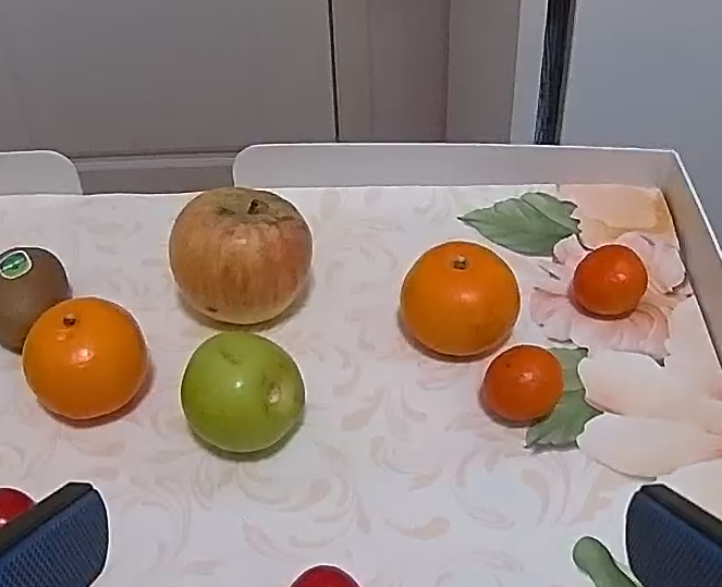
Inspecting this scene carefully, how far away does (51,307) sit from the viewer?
370 millimetres

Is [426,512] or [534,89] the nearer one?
[426,512]

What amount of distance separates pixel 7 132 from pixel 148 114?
309 millimetres

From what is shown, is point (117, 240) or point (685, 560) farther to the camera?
point (117, 240)

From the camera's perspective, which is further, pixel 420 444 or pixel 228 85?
pixel 228 85

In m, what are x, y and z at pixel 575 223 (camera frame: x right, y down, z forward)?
(0.128, -0.042, 0.474)

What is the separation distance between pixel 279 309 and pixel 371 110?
1101mm

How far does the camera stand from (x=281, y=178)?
496 mm

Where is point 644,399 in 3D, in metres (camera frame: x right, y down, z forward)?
(0.138, 0.051, 0.377)

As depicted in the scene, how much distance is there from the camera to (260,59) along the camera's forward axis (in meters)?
1.38

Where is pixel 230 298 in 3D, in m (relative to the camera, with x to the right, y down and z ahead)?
(-0.064, 0.002, 0.392)

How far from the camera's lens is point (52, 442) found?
367mm

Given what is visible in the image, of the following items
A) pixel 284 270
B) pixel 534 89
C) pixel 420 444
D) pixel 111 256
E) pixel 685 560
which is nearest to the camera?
pixel 685 560

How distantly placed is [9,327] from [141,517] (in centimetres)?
13.5

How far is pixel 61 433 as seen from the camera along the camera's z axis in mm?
371

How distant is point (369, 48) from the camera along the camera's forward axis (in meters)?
1.36

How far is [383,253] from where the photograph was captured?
1.517ft

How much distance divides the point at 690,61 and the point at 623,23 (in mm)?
58

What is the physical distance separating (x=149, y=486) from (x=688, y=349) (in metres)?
0.28

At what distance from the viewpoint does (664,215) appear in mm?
470

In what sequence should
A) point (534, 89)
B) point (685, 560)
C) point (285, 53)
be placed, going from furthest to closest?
1. point (285, 53)
2. point (534, 89)
3. point (685, 560)

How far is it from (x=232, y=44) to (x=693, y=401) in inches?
46.16

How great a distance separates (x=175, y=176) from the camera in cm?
157.0
